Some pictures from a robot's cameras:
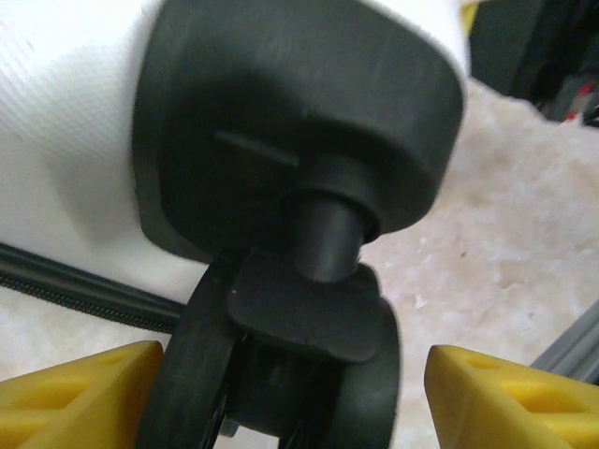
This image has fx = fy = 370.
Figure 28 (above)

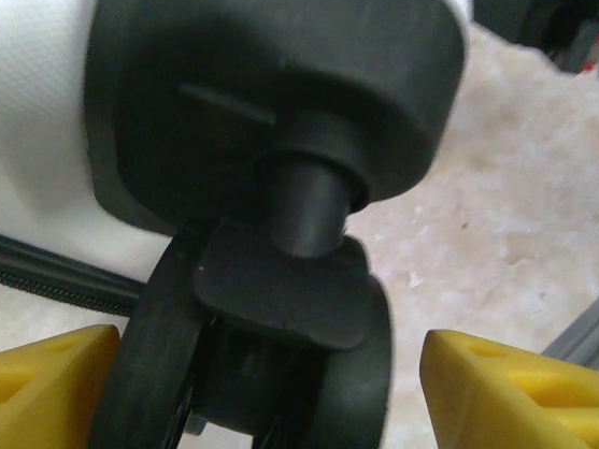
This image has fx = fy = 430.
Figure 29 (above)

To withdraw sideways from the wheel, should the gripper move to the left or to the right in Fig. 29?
Right
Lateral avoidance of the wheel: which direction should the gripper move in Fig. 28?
Right
